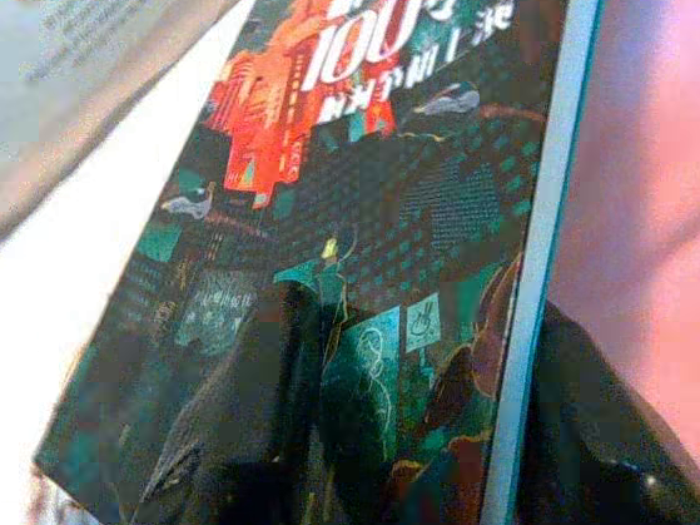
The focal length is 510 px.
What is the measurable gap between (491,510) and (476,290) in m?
0.030

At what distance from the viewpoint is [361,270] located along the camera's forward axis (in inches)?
4.16

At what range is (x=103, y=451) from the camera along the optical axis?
0.138m

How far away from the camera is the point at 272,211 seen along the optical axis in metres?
0.139

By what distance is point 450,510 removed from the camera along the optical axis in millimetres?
66

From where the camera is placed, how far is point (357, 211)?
0.377 feet

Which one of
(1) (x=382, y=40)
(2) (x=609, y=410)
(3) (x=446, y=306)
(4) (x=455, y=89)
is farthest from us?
(1) (x=382, y=40)

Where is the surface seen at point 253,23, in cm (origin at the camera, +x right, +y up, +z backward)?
(-3.7, 9.2, -19.7)

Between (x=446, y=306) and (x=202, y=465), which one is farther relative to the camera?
(x=446, y=306)

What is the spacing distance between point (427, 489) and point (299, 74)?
0.418 ft

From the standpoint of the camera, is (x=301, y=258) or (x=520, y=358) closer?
(x=520, y=358)

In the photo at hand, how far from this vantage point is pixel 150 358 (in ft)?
0.471

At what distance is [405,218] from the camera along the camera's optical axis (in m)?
0.102

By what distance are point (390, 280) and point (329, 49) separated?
0.086 metres

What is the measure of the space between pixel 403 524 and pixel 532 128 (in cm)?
6.3

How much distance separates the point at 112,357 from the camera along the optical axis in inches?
6.17

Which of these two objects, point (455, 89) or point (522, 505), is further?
point (455, 89)

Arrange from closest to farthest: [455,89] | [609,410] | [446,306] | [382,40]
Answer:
[609,410] < [446,306] < [455,89] < [382,40]

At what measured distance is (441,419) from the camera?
73mm

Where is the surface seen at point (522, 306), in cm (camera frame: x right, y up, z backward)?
(2.4, -0.6, -7.2)

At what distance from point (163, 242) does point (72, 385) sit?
2.07 inches

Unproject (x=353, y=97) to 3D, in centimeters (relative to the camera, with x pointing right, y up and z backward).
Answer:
(0.1, 4.3, -13.3)
